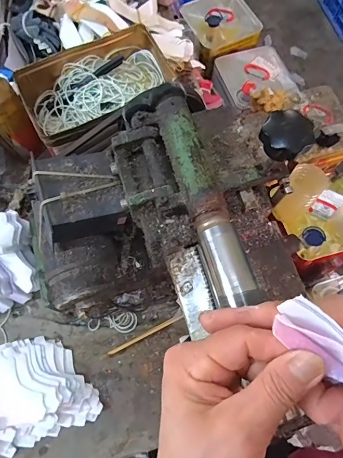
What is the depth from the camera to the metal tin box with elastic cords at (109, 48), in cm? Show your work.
Opposite edges: (28, 114), (159, 48)
True size across the line of sight ~ 24.0 cm
Size in the image = sqrt((159 - 28)**2 + (114 - 48)**2) = 147 px
Focal length ~ 330 px
Distance from the camera = focal length * true size / size in the image = 330 * 24.0 / 147 = 53.9 cm
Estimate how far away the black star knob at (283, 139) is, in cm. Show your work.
Opposite edges: (258, 136), (315, 135)
True size across the line of sight ~ 4.5 cm
Size in the image = sqrt((315 - 258)**2 + (136 - 135)**2) = 57 px
Distance from the camera = focal length * true size / size in the image = 330 * 4.5 / 57 = 26.1 cm
